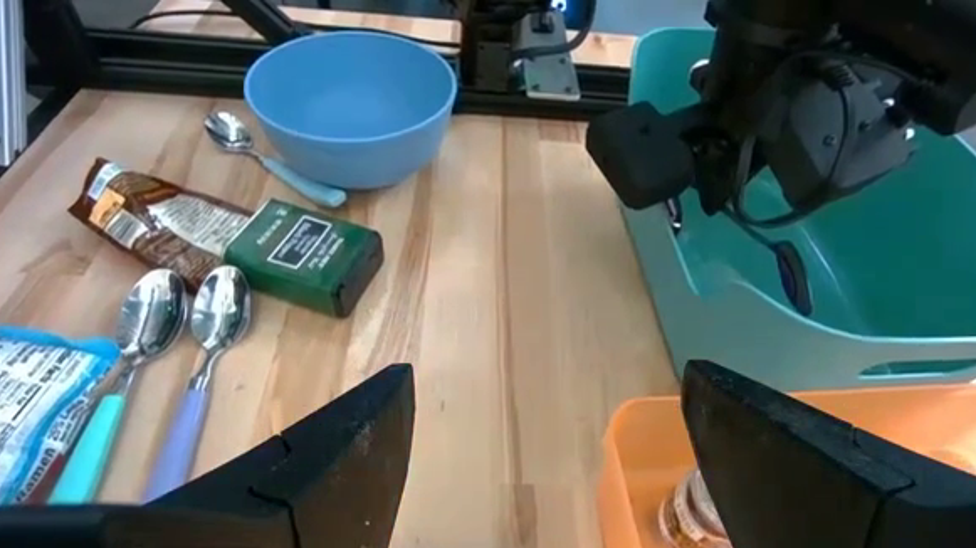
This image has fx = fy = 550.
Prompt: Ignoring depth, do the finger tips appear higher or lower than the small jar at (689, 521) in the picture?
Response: Higher.

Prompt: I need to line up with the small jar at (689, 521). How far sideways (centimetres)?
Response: 7 right

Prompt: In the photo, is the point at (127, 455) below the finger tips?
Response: Yes.

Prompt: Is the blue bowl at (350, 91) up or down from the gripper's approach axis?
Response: up

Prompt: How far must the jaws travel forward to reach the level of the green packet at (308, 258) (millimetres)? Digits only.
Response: 234

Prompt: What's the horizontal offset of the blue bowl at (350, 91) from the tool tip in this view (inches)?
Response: 6 left

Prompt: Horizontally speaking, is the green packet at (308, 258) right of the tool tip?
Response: No.

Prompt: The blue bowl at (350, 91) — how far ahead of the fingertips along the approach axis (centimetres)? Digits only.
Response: 39

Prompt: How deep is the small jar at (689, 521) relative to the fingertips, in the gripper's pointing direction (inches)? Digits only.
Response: 4

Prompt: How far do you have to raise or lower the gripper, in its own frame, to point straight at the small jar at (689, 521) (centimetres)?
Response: 13 down

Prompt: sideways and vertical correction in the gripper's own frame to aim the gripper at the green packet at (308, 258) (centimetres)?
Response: 14 left / 4 down

